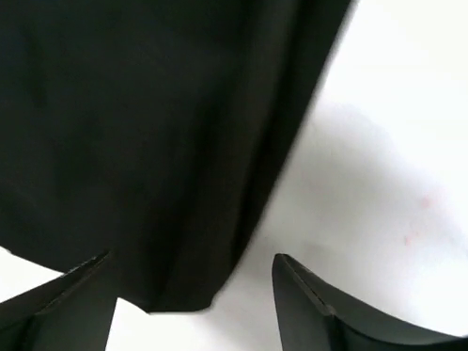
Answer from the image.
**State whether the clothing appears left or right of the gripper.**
left

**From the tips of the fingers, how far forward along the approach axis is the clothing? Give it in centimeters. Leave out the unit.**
9

